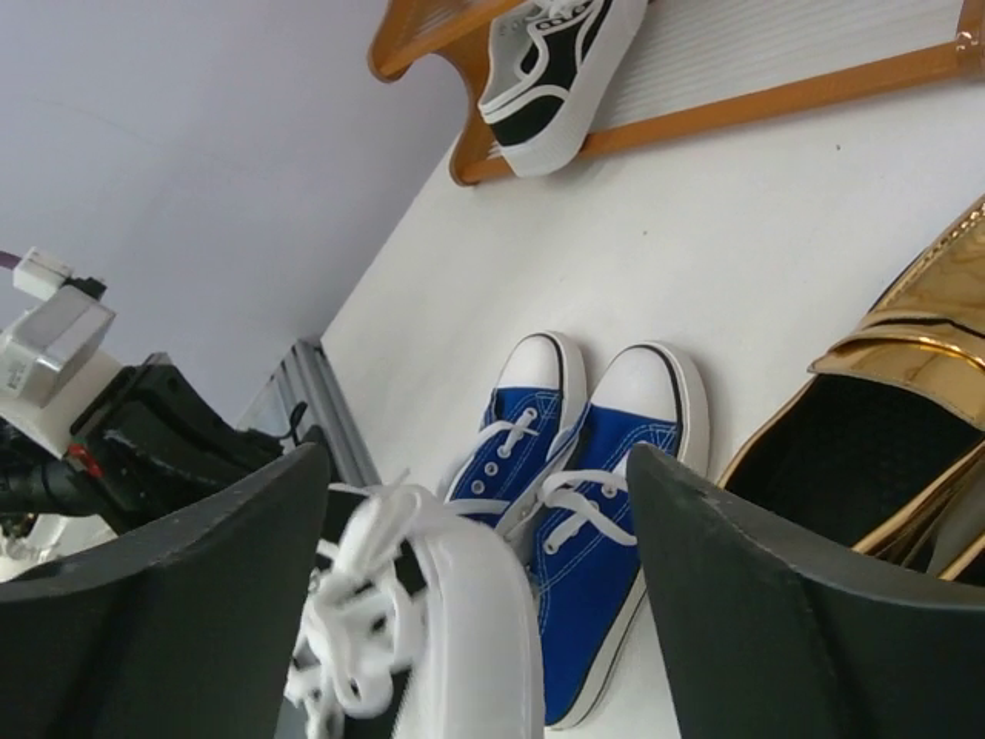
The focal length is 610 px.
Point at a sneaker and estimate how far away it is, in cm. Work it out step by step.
Position in the image: (556, 50)
Edge pixels: (490, 42), (600, 96)
Size in the image = √((600 - 490)² + (96 - 42)²) = 123 px
True size ≈ 11.4 cm
Depth = focal length × true size / size in the image = 610 × 11.4 / 123 = 56.5 cm
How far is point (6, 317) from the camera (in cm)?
71.6
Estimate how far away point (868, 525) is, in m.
0.235
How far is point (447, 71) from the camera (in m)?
0.796
